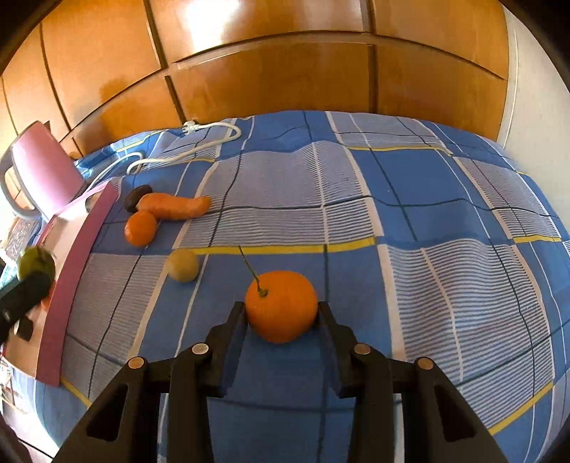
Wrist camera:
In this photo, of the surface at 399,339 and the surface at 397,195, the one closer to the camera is the surface at 399,339.
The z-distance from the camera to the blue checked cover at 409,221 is 0.163 m.
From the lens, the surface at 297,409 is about 0.091 m away.
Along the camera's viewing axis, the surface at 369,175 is 0.206 m out.
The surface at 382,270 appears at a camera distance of 0.135 m.
